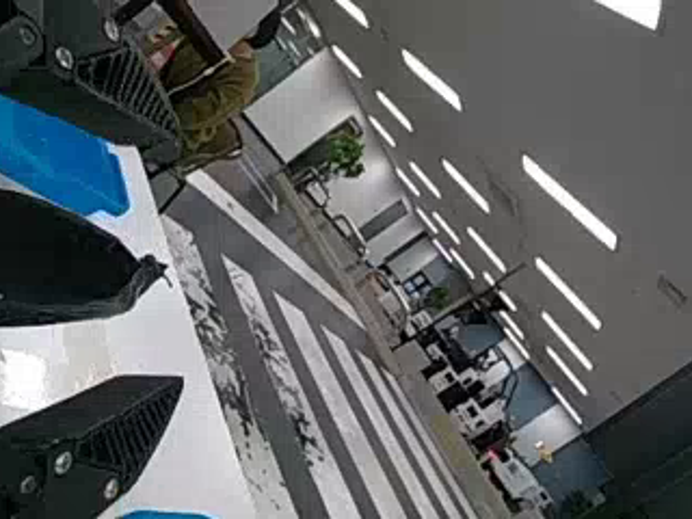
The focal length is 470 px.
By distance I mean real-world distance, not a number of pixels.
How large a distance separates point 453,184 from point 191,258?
5146mm

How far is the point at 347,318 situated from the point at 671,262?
3781mm

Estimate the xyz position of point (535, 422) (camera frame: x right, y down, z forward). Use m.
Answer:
(3.752, 3.242, 9.282)

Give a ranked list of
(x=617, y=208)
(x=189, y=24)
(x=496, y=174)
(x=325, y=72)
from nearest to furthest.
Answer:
(x=189, y=24) → (x=617, y=208) → (x=496, y=174) → (x=325, y=72)

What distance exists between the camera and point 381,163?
24.998 feet

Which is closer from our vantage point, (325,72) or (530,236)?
(530,236)

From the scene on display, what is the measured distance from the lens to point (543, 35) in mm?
3215

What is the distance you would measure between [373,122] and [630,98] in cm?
482.8

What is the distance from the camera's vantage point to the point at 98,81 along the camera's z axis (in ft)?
0.458

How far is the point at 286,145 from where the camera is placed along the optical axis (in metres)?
7.134

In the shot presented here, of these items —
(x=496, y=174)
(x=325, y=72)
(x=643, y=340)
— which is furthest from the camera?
(x=325, y=72)

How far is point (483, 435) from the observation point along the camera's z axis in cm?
890.6

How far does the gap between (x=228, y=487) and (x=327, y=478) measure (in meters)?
2.348

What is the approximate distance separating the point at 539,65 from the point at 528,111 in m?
0.631

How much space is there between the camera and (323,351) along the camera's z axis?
414.0 centimetres

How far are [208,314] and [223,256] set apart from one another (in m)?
0.951

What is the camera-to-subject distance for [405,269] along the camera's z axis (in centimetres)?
785.8

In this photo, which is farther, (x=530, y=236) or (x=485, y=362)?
(x=485, y=362)

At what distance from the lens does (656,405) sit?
1.347 m

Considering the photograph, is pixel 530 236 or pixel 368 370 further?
pixel 530 236

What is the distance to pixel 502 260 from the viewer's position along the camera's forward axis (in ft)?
25.272

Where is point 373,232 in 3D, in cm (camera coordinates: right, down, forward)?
(44.6, -44.8, 778.1)

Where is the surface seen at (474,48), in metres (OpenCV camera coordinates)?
(1.162, -1.909, 4.214)
